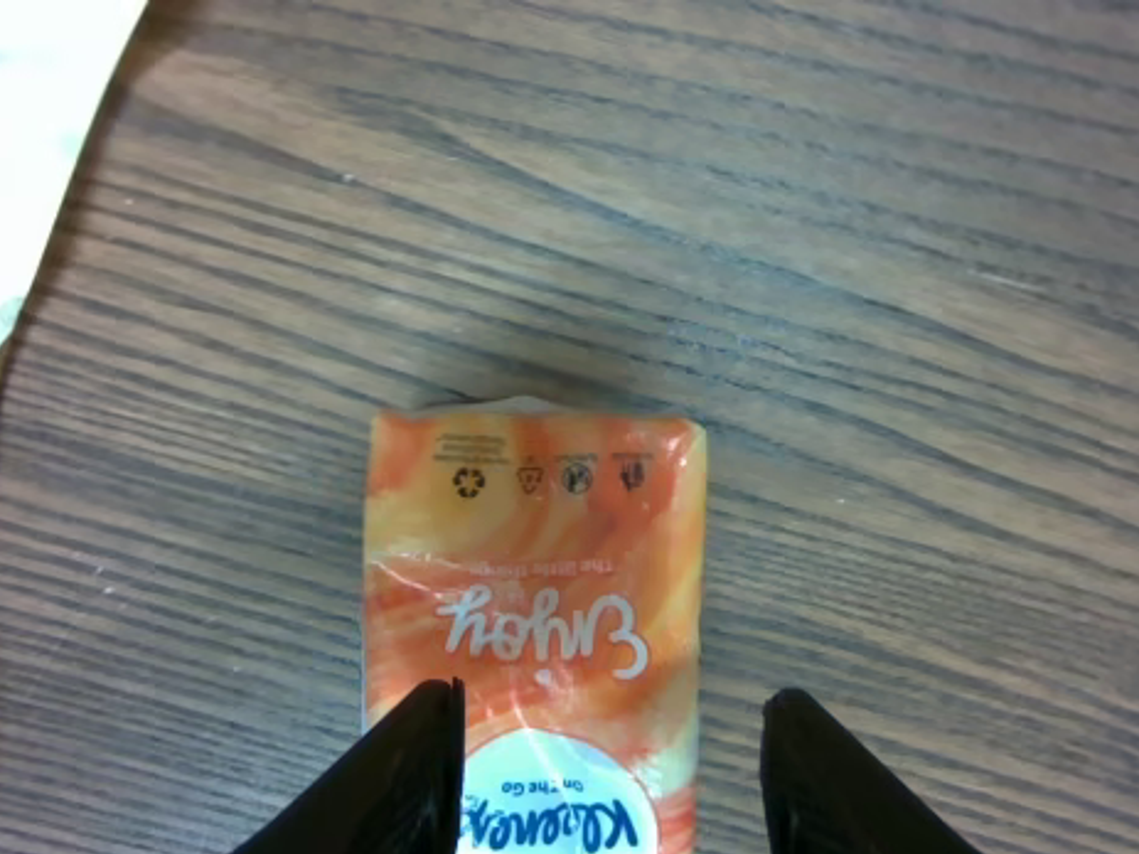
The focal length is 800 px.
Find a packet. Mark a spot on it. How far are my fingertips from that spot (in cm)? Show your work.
Where the fingertips would meet: pixel (618, 733), depth ≈ 9.5 cm
Packet: pixel (532, 503), depth ≈ 11.5 cm
Forward = object depth − fingertip depth = 11.5 − 9.5 = 2.0 cm
Right of the fingertips ≈ -1.2 cm
Down from the fingertips ≈ -2.6 cm
Distance = √(forward² + right² + down²) = √(2.0² + (-1.2)² + (-2.6)²) = 3.5 cm
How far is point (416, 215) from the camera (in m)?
0.143
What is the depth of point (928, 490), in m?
0.150
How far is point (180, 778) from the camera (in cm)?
14.5
